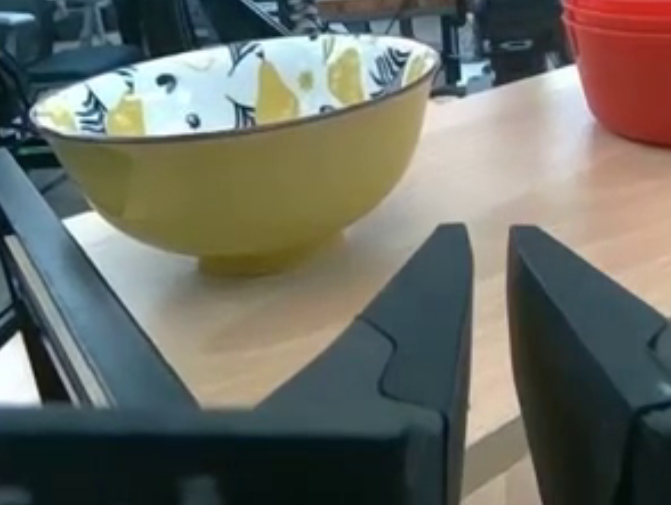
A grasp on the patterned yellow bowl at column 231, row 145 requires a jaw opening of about 90 mm.
